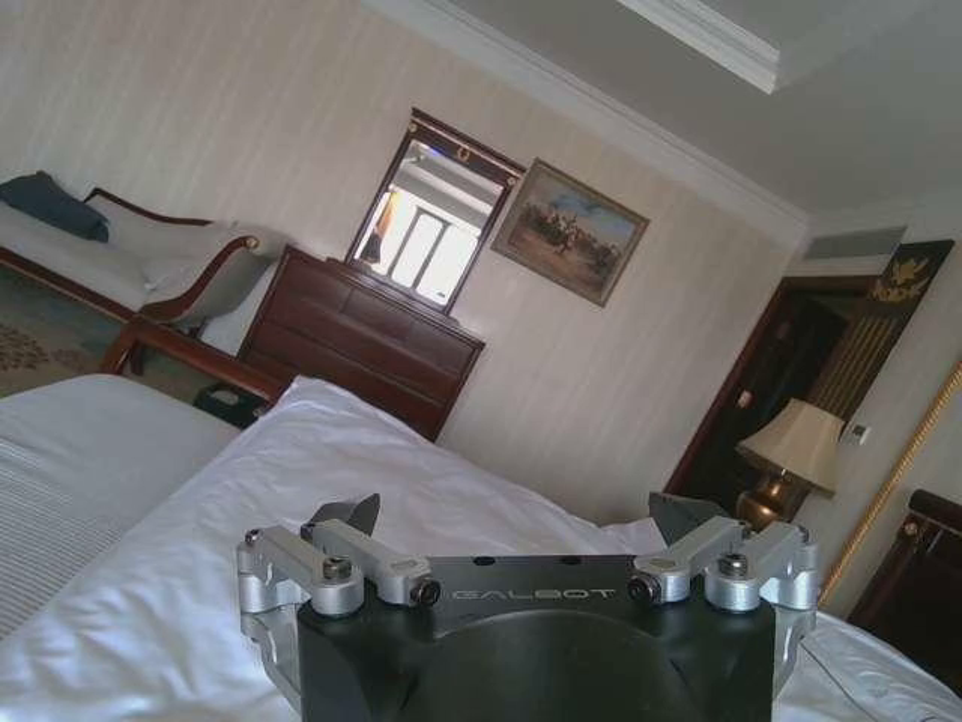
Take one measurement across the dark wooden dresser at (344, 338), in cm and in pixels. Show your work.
Actual size ≈ 108.5 cm
Edges: (264, 298), (457, 394)
Apparent size = √((457 - 264)² + (394 - 298)²) = 216 px
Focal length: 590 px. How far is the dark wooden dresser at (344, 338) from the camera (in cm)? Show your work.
Depth = focal length × actual size / apparent size = 590 × 108.5 / 216 = 296.4 cm
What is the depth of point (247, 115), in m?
3.221
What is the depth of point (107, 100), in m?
3.149
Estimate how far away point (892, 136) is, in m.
2.433
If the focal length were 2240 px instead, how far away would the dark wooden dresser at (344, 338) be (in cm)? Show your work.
Depth = focal length × actual size / apparent size = 2240 × 108.5 / 216 = 1125.2 cm
